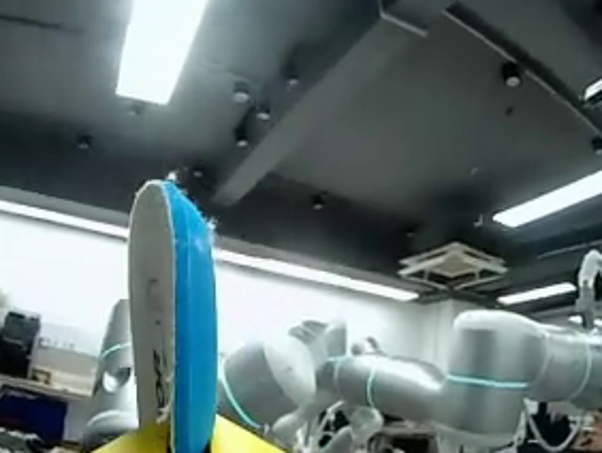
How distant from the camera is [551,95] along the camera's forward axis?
315.8 centimetres

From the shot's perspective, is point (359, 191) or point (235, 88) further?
point (359, 191)

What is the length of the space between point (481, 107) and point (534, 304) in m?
3.898

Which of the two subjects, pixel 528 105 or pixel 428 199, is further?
pixel 428 199

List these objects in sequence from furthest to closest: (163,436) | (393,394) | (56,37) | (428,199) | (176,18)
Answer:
(428,199), (56,37), (176,18), (393,394), (163,436)

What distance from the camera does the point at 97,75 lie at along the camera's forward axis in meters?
3.311

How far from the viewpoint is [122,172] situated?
450.5 centimetres

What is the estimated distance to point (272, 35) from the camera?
2.933 m

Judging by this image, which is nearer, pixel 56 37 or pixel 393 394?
pixel 393 394

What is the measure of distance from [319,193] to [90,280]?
274.2cm

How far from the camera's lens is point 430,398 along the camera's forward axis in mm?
568

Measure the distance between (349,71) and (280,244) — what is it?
2737 mm

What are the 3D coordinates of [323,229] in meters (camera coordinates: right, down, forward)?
(0.271, 0.035, 5.421)

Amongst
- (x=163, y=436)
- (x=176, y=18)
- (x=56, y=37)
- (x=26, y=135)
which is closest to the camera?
(x=163, y=436)

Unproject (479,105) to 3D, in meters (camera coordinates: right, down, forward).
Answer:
(1.508, -0.981, 3.443)

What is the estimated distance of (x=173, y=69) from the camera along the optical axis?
6.571 ft

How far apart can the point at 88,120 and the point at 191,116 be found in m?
1.049

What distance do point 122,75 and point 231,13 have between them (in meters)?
1.059

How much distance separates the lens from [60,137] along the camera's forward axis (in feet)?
13.793

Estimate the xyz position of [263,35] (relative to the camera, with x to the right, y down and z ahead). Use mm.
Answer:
(-205, -1322, 2932)

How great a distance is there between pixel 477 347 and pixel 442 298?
19.941ft

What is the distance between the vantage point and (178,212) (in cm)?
10.1

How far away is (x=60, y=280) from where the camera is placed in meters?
4.321
